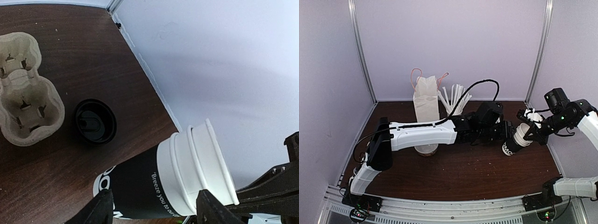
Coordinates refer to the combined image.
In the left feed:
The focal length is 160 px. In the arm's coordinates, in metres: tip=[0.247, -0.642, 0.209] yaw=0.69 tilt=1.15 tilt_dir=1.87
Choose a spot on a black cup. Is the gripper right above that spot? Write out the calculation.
Black cup: at (135, 191)
Spot straight below the gripper: (79, 197)
Gap right in the image: about 0.009 m
Gap up in the image: about 0.008 m
Image right, in the arm's axes = (cos(yaw), sin(yaw)) = (cos(0.69), sin(0.69)) = (0.771, 0.637)
Image up, in the arm's axes = (-sin(yaw), cos(yaw)) = (-0.637, 0.771)
Move = gap right * image right + gap up * image up = 0.009 * (0.771, 0.637) + 0.008 * (-0.637, 0.771) = (0.002, 0.012) m
Goal = tip + move = (0.247, -0.642) + (0.002, 0.012) = (0.249, -0.630) m
Length of the move = sqrt(0.002^2 + 0.012^2) = 0.012 m
Lined up (within 0.02 m)? 0.012 < 0.02, so yes
